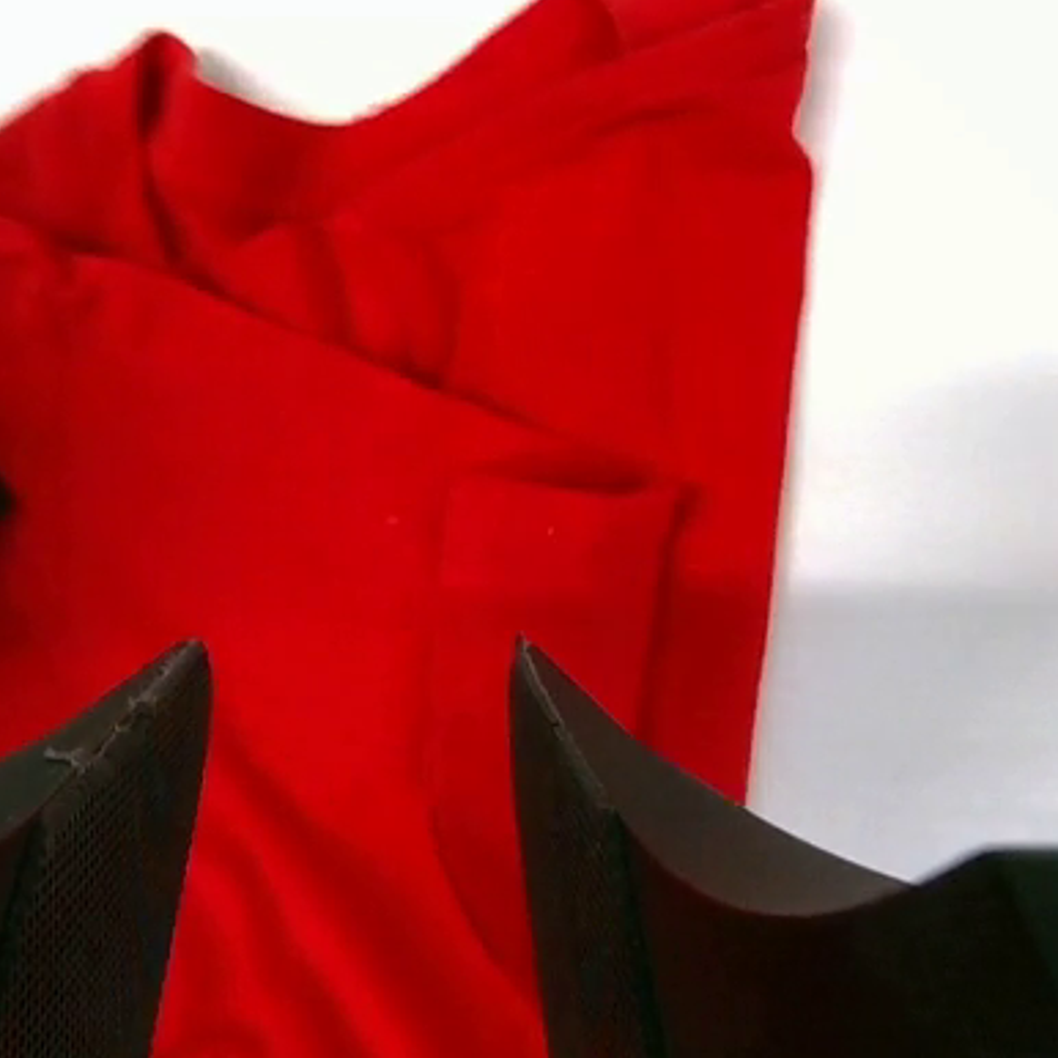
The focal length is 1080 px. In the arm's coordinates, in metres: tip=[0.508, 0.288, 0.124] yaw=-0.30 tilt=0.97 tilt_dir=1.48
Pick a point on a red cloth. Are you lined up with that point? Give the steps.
Red cloth: pixel (368, 398)
Going straight down, the gripper lands at: (489, 651)
Offset right in the image ≈ -0.026 m
Offset up in the image ≈ 0.056 m
Image right, in the arm's axes = (cos(yaw), sin(yaw)) = (cos(-0.30), sin(-0.30)) = (0.955, -0.296)
Image up, in the arm's axes = (-sin(yaw), cos(yaw)) = (0.296, 0.955)
Move = offset right * image right + offset up * image up = -0.026 * (0.955, -0.296) + 0.056 * (0.296, 0.955) = (-0.008, 0.061) m
Goal = tip + move = (0.508, 0.288) + (-0.008, 0.061) = (0.500, 0.349) m
Length of the move = sqrt((-0.008)^2 + 0.061^2) = 0.062 m
Lined up (within 0.02 m)? 0.062 >= 0.02, so no
